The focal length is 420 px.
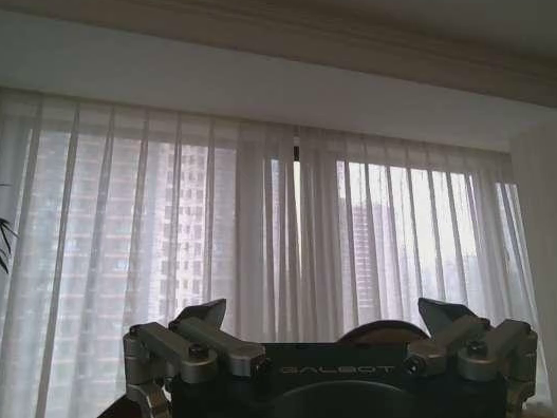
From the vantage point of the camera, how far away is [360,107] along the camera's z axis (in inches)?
89.15

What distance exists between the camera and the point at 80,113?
2.375 meters

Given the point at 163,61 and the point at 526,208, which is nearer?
the point at 163,61

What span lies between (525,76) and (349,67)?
3.461 feet

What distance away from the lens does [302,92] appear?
2116 millimetres

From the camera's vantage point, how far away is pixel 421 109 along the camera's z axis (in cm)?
225.6

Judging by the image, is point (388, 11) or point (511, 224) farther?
point (511, 224)

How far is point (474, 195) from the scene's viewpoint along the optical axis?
3021 mm

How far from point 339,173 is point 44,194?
1.719m

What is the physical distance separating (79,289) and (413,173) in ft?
7.243

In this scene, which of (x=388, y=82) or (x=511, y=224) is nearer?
(x=388, y=82)

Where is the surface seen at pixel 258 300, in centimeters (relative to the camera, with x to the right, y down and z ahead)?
(-11.2, 52.2, 239.5)

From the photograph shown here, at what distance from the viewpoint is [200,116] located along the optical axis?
2519mm

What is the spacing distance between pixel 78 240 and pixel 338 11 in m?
1.711

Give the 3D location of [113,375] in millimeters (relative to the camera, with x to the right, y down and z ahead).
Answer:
(-813, 824, 2099)

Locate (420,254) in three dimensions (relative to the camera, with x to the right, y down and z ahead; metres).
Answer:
(0.958, 0.310, 2.768)

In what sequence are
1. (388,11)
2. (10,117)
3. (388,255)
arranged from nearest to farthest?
(388,11) < (10,117) < (388,255)

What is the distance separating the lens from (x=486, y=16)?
186.8 cm

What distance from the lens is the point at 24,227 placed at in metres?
2.168

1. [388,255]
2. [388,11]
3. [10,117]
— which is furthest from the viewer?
[388,255]

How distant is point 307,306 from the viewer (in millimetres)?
2463

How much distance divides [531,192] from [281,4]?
1.796 meters

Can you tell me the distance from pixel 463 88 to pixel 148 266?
6.169ft
